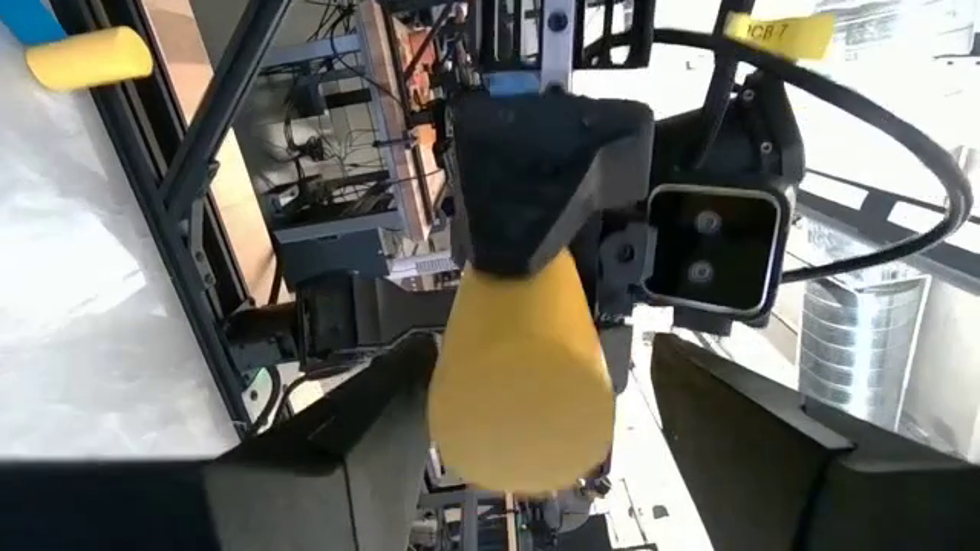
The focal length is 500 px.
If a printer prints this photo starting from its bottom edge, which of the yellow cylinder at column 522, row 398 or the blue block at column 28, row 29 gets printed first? the yellow cylinder
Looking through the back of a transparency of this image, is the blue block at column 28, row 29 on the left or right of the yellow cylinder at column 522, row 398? right
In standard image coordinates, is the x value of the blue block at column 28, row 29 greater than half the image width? no
